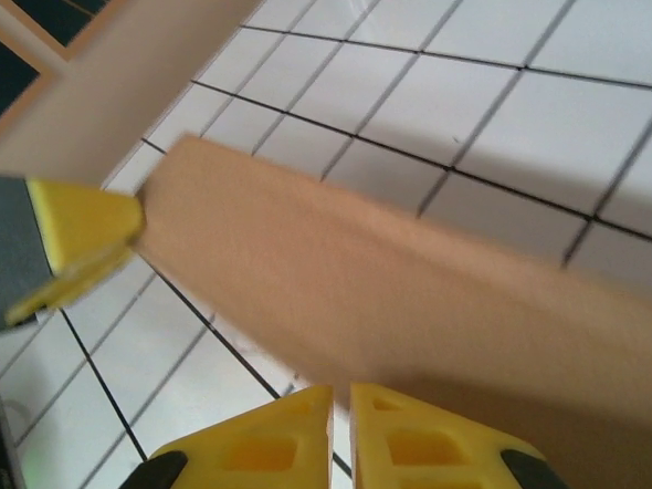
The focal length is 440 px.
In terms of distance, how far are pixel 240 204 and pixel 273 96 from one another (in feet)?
1.150

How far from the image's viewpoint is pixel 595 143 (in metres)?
0.271

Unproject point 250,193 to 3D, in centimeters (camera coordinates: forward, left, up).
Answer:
(14.9, 2.6, 1.7)

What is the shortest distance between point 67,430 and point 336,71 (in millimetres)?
409

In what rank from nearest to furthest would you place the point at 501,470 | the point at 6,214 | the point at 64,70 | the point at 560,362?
the point at 501,470
the point at 560,362
the point at 6,214
the point at 64,70

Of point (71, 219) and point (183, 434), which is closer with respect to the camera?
point (71, 219)

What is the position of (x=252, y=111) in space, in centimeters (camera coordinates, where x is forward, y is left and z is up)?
(47.2, 7.9, 14.4)

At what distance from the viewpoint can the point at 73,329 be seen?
17.24 inches

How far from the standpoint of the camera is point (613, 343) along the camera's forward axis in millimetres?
76

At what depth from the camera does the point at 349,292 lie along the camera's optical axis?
11.2 centimetres

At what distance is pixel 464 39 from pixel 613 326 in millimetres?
357

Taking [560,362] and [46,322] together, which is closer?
[560,362]

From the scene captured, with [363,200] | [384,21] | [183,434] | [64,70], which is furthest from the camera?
[64,70]

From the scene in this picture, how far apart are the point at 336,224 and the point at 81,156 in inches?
22.25

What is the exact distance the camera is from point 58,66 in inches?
20.79

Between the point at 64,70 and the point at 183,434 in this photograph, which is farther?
the point at 64,70

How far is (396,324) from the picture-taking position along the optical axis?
10.2 centimetres

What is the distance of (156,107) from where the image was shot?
58.7cm

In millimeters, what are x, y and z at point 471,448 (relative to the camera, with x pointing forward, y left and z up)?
(64, -22, -30)

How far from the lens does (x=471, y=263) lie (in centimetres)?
10.0

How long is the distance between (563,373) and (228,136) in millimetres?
442

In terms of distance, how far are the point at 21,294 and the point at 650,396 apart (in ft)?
0.581

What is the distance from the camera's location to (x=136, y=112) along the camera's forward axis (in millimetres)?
594
